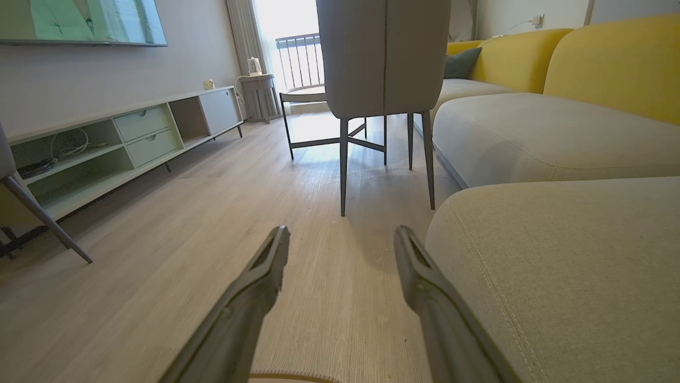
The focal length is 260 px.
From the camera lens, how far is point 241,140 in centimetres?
281.3

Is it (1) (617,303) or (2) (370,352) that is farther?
(2) (370,352)

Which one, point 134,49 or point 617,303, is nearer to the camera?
point 617,303

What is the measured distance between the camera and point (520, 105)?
106.8cm

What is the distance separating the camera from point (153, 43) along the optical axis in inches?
90.22

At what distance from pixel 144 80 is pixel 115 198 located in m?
1.129

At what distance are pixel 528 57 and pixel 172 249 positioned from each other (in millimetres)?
2303

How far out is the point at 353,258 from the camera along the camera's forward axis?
0.885m

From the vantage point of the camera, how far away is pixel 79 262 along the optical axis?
1070mm

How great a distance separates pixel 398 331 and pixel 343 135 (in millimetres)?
728

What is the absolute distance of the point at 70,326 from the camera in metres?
0.758

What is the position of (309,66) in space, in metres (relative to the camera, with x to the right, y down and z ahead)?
(-0.428, -1.870, 3.927)

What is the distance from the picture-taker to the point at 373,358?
576 mm

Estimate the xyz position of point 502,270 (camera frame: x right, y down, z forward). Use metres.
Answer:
(0.208, 0.102, 0.327)

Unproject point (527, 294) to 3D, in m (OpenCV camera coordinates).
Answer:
(0.214, 0.118, 0.289)

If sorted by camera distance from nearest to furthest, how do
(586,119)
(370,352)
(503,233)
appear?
(503,233), (370,352), (586,119)

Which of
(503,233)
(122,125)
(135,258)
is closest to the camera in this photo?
(503,233)

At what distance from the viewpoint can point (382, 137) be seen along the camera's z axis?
2.046 meters

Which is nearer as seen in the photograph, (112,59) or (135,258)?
(135,258)

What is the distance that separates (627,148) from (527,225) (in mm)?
489

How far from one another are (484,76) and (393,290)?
2.196 m

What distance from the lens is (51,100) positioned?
152.1cm

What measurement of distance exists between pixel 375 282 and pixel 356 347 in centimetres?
21.0
